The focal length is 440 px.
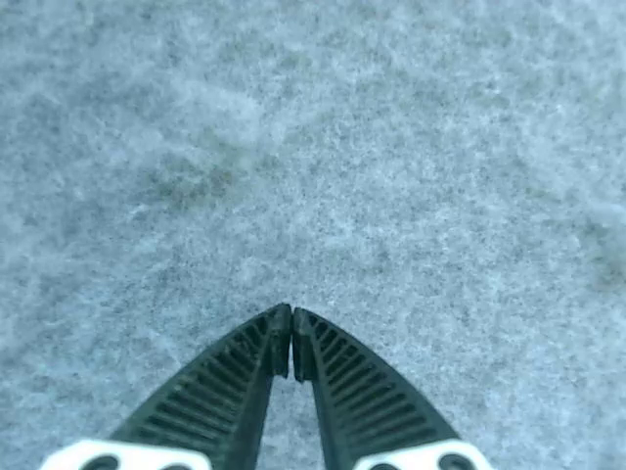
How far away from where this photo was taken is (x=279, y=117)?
0.145 m

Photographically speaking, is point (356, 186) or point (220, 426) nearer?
point (220, 426)

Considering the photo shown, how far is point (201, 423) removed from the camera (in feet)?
0.270

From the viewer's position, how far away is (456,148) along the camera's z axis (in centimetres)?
14.3

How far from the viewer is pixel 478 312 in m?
0.135

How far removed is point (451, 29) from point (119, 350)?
148 millimetres

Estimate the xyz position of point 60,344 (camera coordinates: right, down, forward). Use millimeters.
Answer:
(-80, 33, 135)

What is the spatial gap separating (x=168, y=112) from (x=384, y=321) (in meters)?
0.097

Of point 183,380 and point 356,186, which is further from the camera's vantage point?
point 356,186

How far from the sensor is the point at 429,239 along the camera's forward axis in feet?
0.454

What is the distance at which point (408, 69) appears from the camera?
147 millimetres

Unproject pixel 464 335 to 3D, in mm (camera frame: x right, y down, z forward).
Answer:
(42, 30, 134)

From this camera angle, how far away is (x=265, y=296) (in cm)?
13.6

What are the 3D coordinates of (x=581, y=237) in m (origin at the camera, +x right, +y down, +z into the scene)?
(0.080, 0.000, 0.138)

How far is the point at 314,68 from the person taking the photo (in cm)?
14.7

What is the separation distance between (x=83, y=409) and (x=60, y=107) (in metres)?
0.097

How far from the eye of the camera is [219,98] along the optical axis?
0.146 metres

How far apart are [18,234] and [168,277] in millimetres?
51

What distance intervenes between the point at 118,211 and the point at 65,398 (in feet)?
0.190

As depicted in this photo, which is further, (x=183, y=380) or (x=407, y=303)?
(x=407, y=303)
